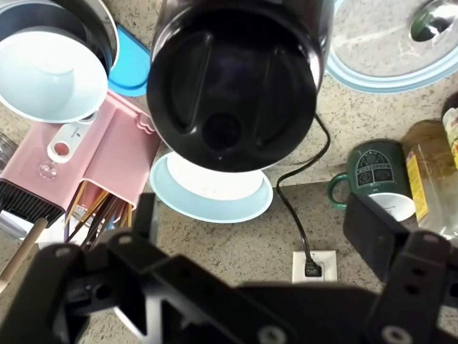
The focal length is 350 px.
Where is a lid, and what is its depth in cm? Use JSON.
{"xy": [233, 96], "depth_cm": 22.9}
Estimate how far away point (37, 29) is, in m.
0.415
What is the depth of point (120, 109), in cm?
61.2
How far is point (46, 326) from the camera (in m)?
0.080
